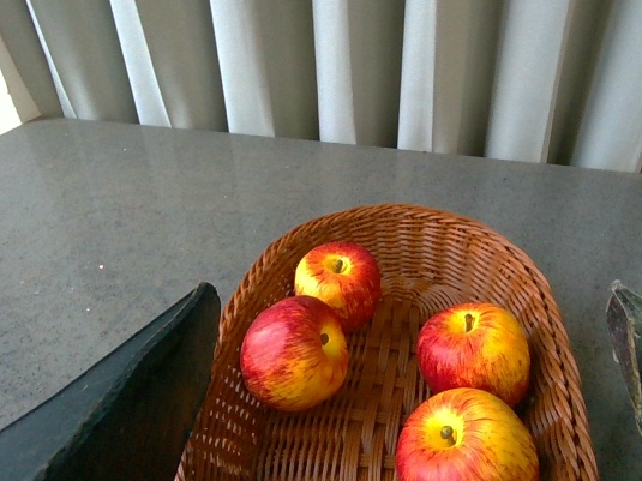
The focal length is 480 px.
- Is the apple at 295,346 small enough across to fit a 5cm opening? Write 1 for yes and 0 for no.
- 0
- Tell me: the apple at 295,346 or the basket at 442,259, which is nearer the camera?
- the apple
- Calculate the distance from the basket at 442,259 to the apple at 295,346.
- approx. 19.1cm
